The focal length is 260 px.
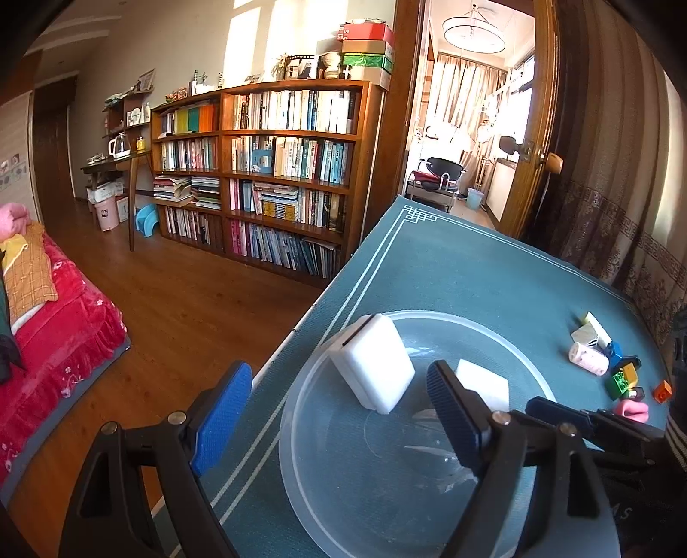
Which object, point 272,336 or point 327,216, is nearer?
point 272,336

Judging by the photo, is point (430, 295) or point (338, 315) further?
point (430, 295)

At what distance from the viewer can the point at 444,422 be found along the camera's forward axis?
84 millimetres

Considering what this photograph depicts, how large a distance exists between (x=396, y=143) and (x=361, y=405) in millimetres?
1236

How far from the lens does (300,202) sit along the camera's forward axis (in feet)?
4.17

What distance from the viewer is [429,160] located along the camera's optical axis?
7.880ft

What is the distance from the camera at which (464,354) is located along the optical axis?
21.5 cm

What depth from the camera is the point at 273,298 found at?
4.357 feet

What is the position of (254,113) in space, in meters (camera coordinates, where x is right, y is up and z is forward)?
(-0.431, 0.922, 1.077)

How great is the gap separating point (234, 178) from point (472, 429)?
1.55 m

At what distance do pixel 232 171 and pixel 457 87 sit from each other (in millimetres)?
3952

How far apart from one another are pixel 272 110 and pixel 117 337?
125.4 centimetres

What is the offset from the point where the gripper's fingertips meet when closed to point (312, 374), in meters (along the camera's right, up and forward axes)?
(-0.017, -0.019, 0.039)

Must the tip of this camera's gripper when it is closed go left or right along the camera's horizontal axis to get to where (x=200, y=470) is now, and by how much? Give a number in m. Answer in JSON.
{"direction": "left", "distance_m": 0.040}

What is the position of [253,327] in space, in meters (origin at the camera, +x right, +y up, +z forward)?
(-0.387, -0.154, 1.158)

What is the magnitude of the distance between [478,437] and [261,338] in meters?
1.13

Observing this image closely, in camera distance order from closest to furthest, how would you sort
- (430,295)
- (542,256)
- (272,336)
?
(430,295)
(542,256)
(272,336)

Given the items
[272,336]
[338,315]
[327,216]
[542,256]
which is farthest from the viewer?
[327,216]

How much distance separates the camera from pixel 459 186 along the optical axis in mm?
3516

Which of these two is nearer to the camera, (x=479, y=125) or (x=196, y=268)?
(x=196, y=268)

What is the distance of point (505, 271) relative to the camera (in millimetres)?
374

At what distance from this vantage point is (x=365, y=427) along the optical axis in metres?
0.17

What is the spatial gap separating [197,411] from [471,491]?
0.605 ft

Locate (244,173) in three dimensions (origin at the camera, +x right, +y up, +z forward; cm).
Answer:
(-50.5, 64.8, 125.4)

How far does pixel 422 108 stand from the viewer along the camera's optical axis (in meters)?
2.97

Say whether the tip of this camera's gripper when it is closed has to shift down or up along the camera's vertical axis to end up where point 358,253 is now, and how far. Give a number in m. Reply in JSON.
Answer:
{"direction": "up", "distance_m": 0.091}

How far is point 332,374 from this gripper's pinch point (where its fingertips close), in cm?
5.6
